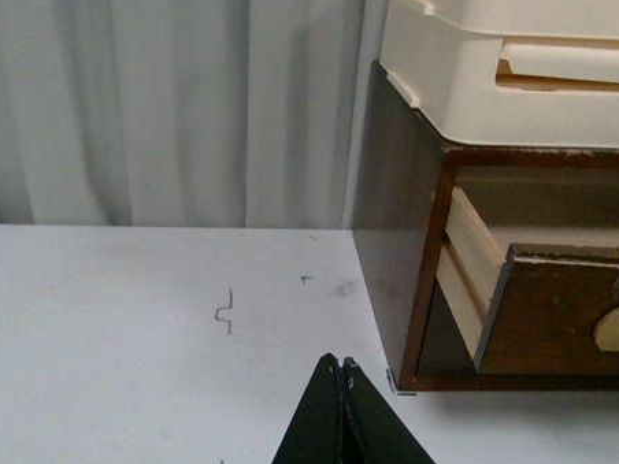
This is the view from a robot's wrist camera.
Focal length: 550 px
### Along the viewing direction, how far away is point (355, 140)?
Roughly 63.7 cm

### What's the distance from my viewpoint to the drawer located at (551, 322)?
Roughly 28.7 cm

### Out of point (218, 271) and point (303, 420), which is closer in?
Point (303, 420)

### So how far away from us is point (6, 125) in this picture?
Roughly 60.3 cm

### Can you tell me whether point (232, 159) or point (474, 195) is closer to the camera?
Point (474, 195)

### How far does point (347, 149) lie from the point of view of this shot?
Roughly 65.0 cm

